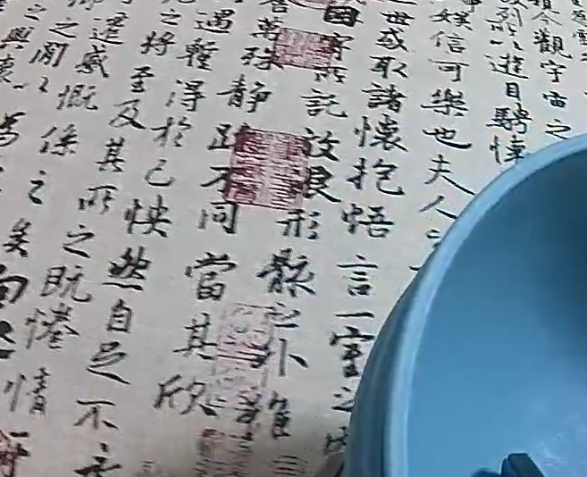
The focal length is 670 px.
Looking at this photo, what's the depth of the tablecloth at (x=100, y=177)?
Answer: 0.319 m
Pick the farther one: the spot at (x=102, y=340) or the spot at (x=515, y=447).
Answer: The spot at (x=102, y=340)
